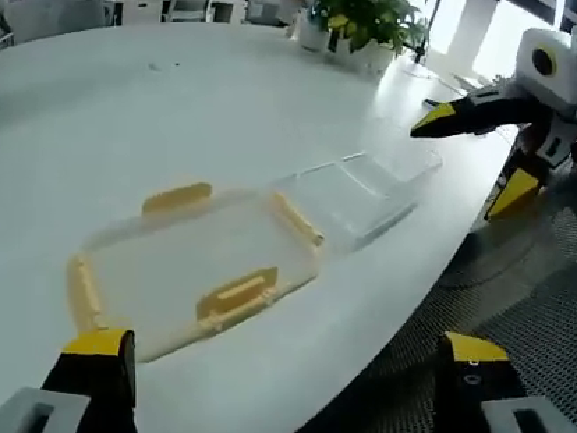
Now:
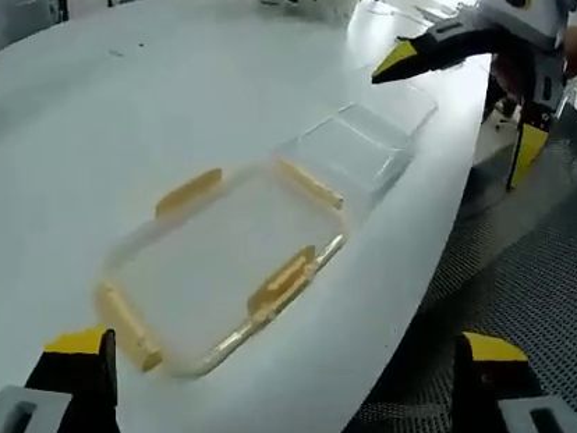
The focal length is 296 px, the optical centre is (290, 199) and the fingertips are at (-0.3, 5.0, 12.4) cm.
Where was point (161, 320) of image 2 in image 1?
[119, 303]
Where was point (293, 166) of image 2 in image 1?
[284, 199]
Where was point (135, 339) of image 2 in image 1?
[89, 310]
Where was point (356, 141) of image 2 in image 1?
[351, 187]
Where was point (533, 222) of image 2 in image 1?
[525, 291]
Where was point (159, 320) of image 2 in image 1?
[117, 303]
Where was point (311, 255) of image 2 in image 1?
[272, 278]
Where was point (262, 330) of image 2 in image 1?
[210, 338]
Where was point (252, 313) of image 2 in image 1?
[200, 319]
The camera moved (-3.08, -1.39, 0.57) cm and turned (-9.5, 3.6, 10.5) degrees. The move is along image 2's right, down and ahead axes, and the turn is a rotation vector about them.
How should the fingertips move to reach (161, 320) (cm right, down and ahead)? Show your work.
Match in image 1: (119, 303)
Lens distortion: too large to triangulate
Estimated depth ≈ 16.5 cm
Right of the camera ≈ -8.3 cm
Down from the camera ≈ 7.7 cm
Offset = (right, down, depth) - fingertips = (-8.3, 7.7, 16.5) - (-0.3, 5.0, 12.4) = (-8.0, 2.7, 4.1) cm
Between the fingers? no
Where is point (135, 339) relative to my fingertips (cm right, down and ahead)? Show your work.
Match in image 1: (89, 310)
Lens distortion: too large to triangulate
Estimated depth ≈ 14.0 cm
Right of the camera ≈ -8.9 cm
Down from the camera ≈ 8.1 cm
Offset = (right, down, depth) - fingertips = (-8.9, 8.1, 14.0) - (-0.3, 5.0, 12.4) = (-8.6, 3.1, 1.6) cm
Between the fingers? no
